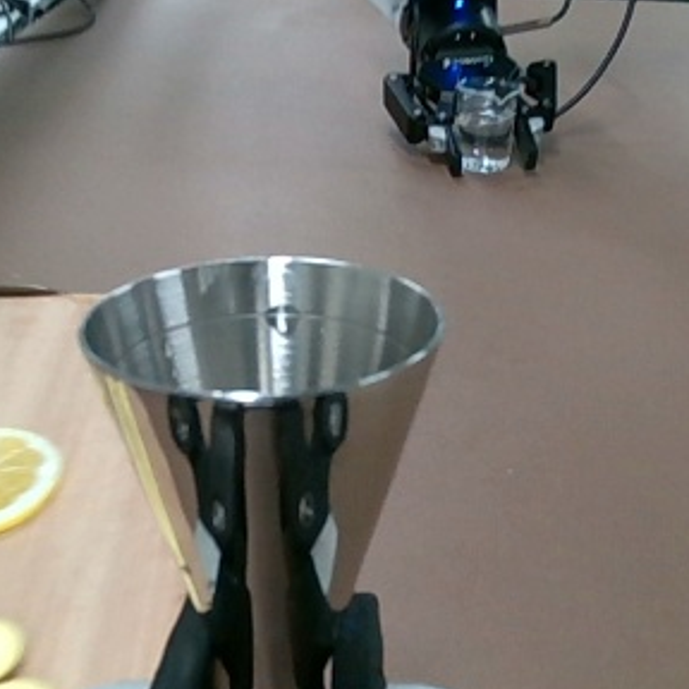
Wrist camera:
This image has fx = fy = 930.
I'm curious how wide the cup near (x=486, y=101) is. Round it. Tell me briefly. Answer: Probably around 0.04 m.
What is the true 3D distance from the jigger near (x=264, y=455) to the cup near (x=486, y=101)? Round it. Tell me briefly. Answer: Around 0.59 m, point to point.
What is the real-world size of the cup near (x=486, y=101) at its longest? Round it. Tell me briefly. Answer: Approximately 0.07 m.
